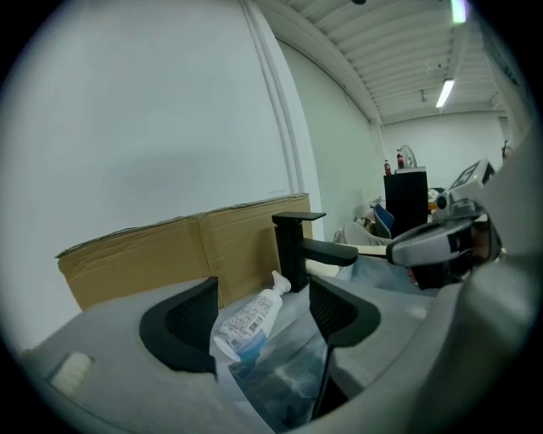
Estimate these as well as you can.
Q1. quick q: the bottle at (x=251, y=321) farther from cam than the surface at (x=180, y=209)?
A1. No.

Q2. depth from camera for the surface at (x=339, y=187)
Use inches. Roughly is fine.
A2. Approximately 41 in.

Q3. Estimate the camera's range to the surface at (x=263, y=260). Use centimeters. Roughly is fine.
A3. Approximately 29 cm.

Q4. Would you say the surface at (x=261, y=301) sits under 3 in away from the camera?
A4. No.

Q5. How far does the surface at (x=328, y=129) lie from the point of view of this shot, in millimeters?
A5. Approximately 955 mm.

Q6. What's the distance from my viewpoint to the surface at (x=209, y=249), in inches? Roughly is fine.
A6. Approximately 9 in.

